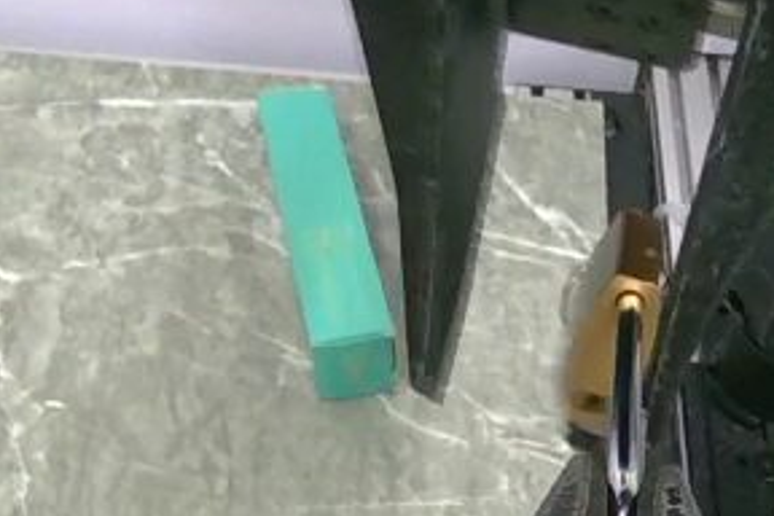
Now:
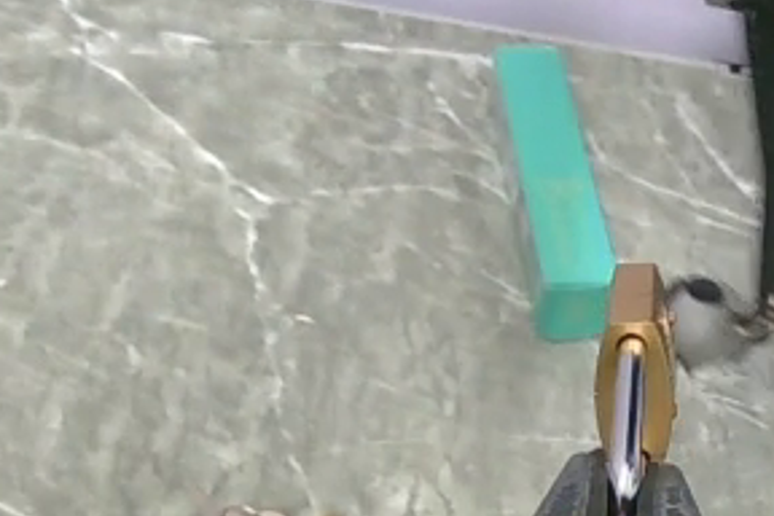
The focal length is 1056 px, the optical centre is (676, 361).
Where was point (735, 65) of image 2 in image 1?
[536, 87]
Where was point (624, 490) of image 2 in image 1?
on the gripper
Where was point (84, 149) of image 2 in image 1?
out of view
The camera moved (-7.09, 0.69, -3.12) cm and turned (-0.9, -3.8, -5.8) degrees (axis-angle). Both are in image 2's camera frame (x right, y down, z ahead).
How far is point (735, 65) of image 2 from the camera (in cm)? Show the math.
Same point in image 1: (536, 87)
Lens distortion: small
With the camera's turn undone = (536, 87) rotated by (0.9, 3.8, 5.8) degrees = (635, 62)
Disparity in x = 635 - 735 = -100 px
Pixels from centre = 635 - 676 = -41 px
Depth = (focal length * move right - pixels from centre * move ahead) / disparity = (1056 * (-7.09) - (-41) * (-3.12)) / (-100) = (-7487.04 - 127.92) / (-100) = -7614.96 / (-100) = 76.1 cm
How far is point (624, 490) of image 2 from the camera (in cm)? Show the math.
Same point in image 1: it moves with the camera, so can't triangulate
Depth by eye ≈ 12.9 cm
